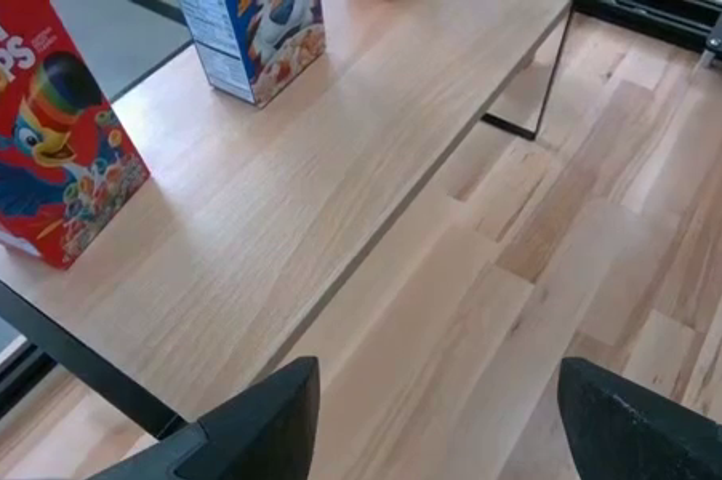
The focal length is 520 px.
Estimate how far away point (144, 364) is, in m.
0.234
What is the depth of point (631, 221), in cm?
45.9
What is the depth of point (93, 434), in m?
0.367
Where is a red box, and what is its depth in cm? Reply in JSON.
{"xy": [2, 127], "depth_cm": 20.5}
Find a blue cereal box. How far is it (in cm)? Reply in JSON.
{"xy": [258, 37], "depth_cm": 28.7}
